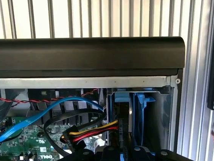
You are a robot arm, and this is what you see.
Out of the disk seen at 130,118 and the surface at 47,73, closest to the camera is the surface at 47,73.
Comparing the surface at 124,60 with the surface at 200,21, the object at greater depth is the surface at 200,21.
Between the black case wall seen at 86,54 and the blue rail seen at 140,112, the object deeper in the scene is the blue rail.
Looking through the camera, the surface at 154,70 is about 14.3 centimetres away.
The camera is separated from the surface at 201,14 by 29.3 centimetres.
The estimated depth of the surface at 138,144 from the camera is 20.0 centimetres.
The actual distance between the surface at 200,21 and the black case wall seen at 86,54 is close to 27.6 centimetres.
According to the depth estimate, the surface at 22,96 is 22.1 centimetres from the camera.
